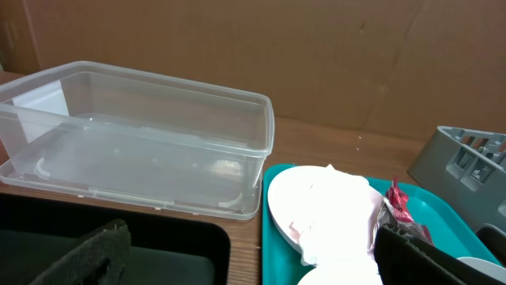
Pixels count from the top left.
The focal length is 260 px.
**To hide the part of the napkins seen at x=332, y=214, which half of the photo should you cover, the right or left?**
right

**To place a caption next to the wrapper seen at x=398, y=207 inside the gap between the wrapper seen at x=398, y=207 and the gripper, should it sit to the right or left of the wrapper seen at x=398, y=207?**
left

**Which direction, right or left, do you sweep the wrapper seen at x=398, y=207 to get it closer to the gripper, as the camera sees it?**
left

